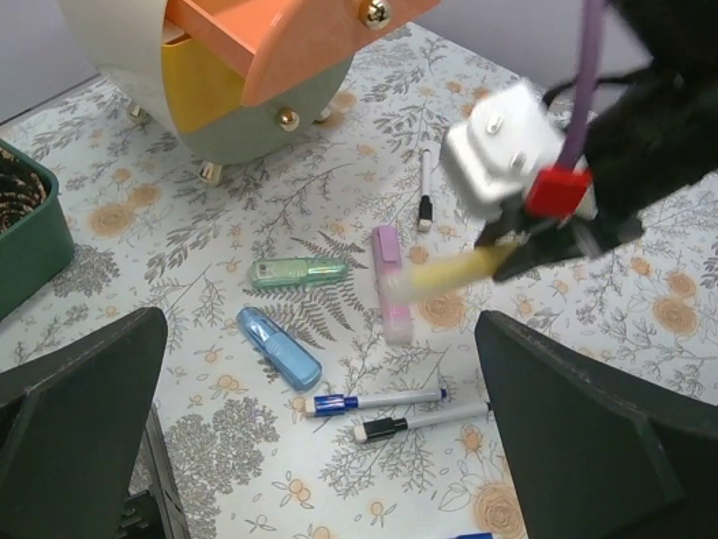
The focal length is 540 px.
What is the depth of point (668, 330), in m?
0.48
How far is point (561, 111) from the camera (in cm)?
65.4
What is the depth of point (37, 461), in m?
0.09
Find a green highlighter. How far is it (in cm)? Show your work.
Pixel: (300, 272)
Edge pixels: (250, 275), (348, 269)
Size in pixels = sqrt((348 - 250)^2 + (275 - 269)^2) = 98 px
Actual size: about 8.7 cm
Distance = focal length * actual size / size in pixels = 540 * 8.7 / 98 = 47.9 cm
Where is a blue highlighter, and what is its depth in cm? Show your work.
Pixel: (300, 369)
Edge pixels: (241, 310), (315, 384)
Size in pixels = sqrt((315 - 241)^2 + (384 - 310)^2) = 105 px
Actual size: about 8.6 cm
Distance = focal length * actual size / size in pixels = 540 * 8.6 / 105 = 44.2 cm
